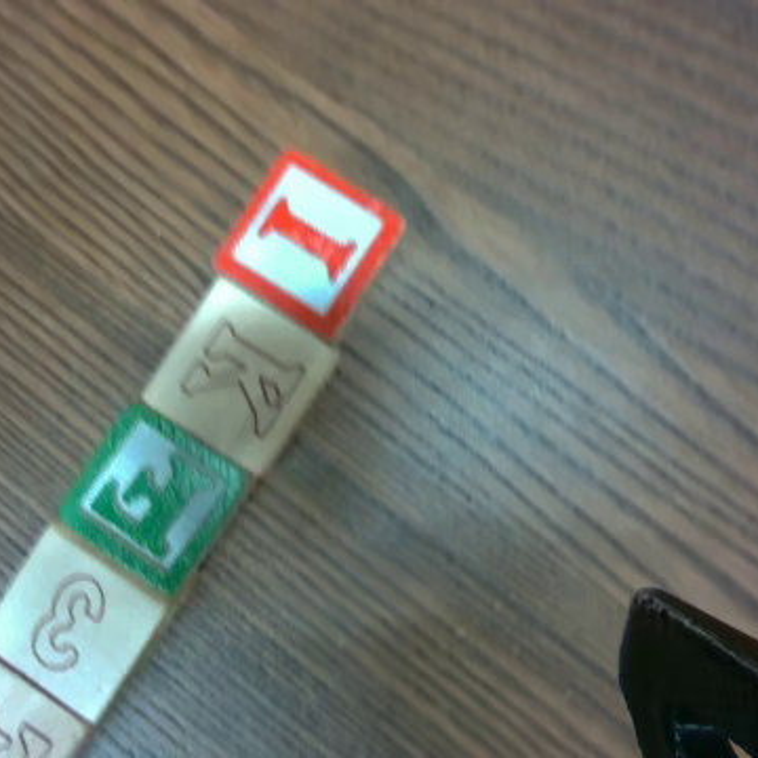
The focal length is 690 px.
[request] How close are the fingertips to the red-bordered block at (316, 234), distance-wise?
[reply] 78mm
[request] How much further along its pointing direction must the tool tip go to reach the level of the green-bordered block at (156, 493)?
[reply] 44mm
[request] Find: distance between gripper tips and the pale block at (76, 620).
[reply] 62mm
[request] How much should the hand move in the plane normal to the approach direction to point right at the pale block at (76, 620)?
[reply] left 43mm; down 31mm
